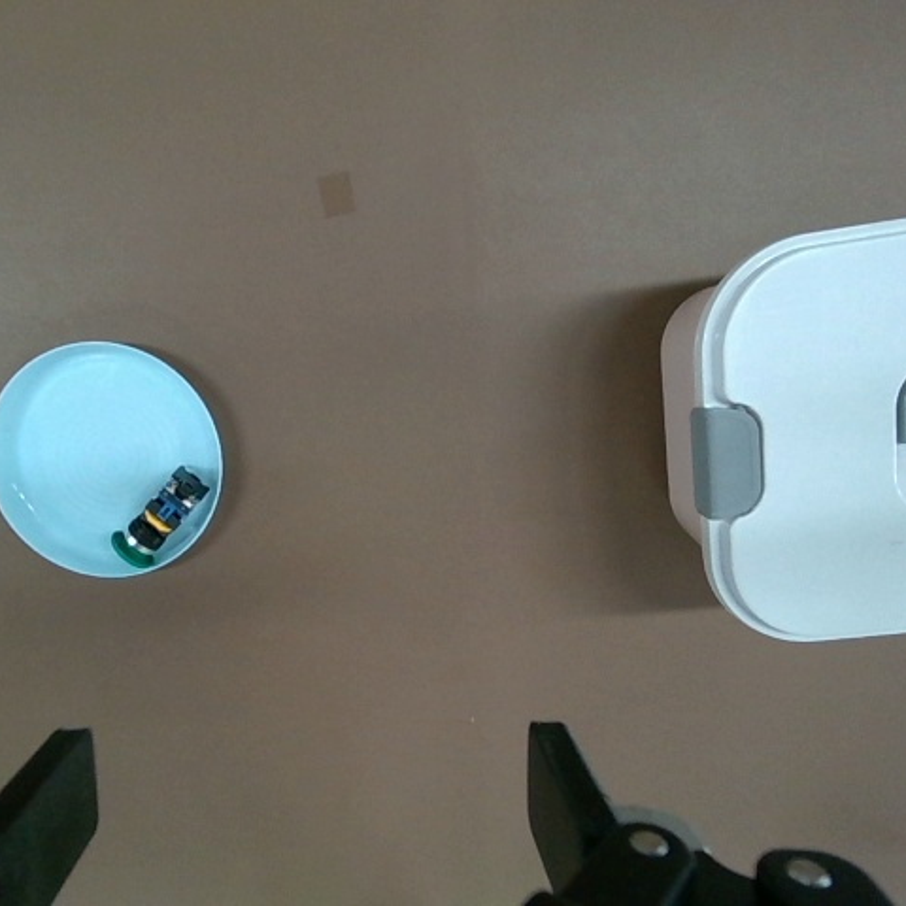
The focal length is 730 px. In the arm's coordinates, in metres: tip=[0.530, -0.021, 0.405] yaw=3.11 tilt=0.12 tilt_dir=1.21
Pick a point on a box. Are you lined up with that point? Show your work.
Box: at (829, 472)
Going straight down, the gripper lands at: (369, 436)
Error right in the picture ≈ 0.265 m
Error up in the picture ≈ 0.001 m
Picture right, in the arm's axes = (cos(yaw), sin(yaw)) = (cos(3.11), sin(3.11)) = (-1.000, 0.032)
Picture up, in the arm's axes = (-sin(yaw), cos(yaw)) = (-0.032, -1.000)
Move = error right × picture right + error up × picture up = 0.265 × (-1.000, 0.032) + 0.001 × (-0.032, -1.000) = (-0.265, 0.007) m
Target = tip + move = (0.530, -0.021) + (-0.265, 0.007) = (0.265, -0.014) m
Distance to move = √((-0.265)² + 0.007²) = 0.265 m
Lined up (within 0.02 m)? 0.265 ≥ 0.02, so no
